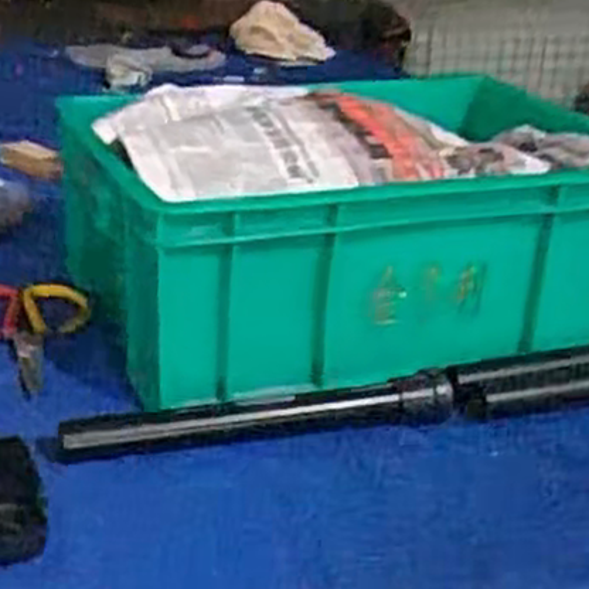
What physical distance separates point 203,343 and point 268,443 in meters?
0.082

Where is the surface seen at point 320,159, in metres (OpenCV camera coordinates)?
(0.017, -0.090, 0.731)

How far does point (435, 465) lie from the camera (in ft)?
2.145

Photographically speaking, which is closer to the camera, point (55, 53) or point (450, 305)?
point (450, 305)

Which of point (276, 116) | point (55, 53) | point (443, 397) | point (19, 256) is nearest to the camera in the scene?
point (443, 397)

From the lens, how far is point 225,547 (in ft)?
1.950

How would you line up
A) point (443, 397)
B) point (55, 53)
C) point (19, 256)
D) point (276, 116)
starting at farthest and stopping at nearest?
1. point (55, 53)
2. point (19, 256)
3. point (276, 116)
4. point (443, 397)

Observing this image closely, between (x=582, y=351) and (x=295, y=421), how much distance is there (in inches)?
8.76

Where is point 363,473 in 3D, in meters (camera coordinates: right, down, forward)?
(0.040, 0.106, 0.642)

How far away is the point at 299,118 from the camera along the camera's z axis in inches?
30.56

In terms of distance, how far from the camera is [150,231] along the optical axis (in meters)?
0.634

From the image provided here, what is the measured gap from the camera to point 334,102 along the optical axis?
2.633 ft

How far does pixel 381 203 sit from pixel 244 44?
109.9 cm

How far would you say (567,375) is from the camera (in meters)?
0.730

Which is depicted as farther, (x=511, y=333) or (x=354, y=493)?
(x=511, y=333)

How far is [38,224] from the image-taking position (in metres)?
0.977

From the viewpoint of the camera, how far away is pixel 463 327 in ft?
2.416

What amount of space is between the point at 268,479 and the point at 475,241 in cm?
21.0

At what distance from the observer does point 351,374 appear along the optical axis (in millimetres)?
717

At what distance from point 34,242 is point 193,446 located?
0.399m

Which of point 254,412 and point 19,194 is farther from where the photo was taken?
point 19,194

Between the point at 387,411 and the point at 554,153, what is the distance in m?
0.249

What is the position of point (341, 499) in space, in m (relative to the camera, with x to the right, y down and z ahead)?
(0.027, 0.118, 0.626)
